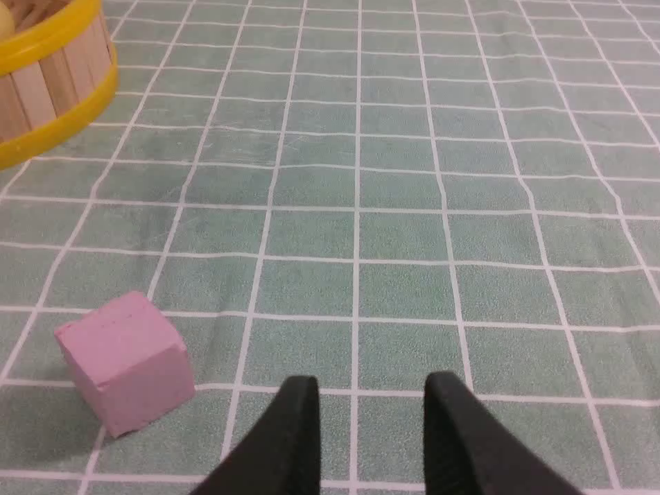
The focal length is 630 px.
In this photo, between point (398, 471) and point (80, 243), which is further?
point (80, 243)

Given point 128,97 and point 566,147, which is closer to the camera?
point 566,147

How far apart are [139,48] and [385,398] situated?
37.8cm

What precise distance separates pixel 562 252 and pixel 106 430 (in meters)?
0.236

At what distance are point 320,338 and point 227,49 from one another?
313 mm

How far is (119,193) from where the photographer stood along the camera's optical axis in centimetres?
36.6

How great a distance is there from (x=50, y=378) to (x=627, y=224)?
30.1 centimetres

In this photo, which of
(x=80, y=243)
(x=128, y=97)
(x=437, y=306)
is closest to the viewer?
(x=437, y=306)

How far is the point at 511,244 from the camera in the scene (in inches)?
13.18

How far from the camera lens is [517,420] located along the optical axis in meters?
0.253

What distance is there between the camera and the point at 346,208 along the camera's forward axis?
1.173 ft

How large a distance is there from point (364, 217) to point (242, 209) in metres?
0.069

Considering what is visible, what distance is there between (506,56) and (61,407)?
1.359 feet

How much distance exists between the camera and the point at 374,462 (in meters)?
0.238

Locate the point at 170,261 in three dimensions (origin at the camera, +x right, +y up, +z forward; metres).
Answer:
(-0.081, -0.007, 0.323)

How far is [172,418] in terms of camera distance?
0.830 ft

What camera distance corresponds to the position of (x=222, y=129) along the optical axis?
1.378ft

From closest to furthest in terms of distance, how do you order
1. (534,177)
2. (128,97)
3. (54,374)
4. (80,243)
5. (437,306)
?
1. (54,374)
2. (437,306)
3. (80,243)
4. (534,177)
5. (128,97)

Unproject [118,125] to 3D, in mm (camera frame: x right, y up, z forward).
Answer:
(-140, 81, 423)

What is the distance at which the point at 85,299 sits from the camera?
0.993 feet

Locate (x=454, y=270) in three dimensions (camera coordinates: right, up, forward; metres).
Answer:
(0.064, -0.012, 0.319)

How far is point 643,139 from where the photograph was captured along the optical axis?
413 millimetres

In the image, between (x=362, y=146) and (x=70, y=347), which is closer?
(x=70, y=347)
